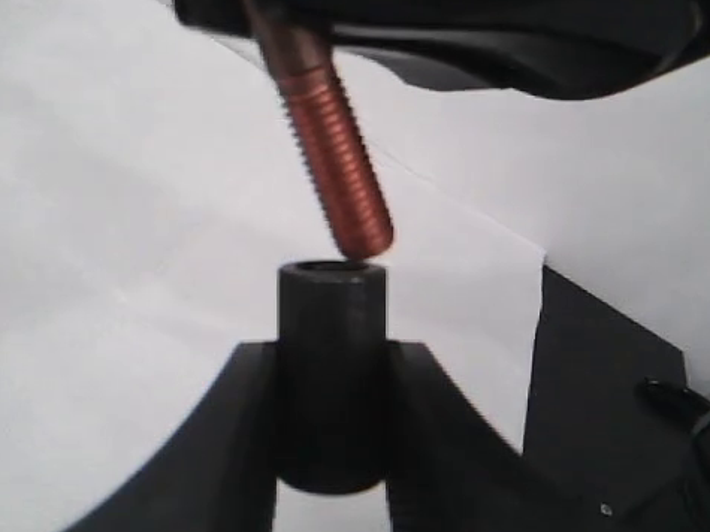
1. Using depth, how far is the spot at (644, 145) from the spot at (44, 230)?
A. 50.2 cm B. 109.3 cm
A
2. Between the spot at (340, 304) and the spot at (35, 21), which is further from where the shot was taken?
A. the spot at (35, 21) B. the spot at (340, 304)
A
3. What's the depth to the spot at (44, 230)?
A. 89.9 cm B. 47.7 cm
B
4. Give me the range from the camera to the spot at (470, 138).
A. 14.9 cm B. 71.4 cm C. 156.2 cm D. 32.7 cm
B
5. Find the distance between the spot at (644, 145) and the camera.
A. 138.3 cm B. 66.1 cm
B
